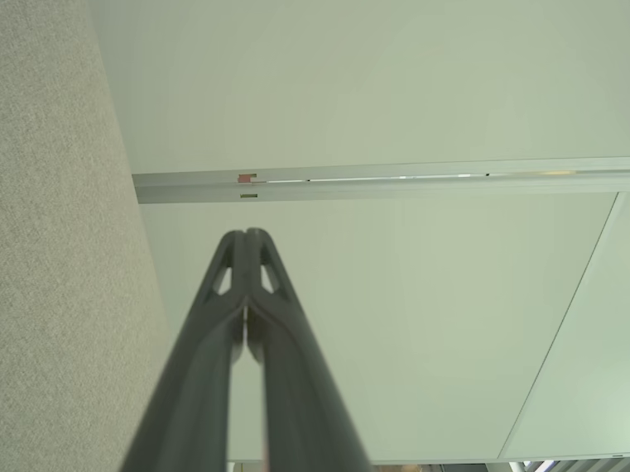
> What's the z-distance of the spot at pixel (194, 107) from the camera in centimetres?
68.0
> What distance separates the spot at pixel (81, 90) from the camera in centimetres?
29.9
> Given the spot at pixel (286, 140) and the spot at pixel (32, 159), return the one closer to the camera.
spot at pixel (32, 159)
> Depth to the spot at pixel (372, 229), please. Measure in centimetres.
83.5
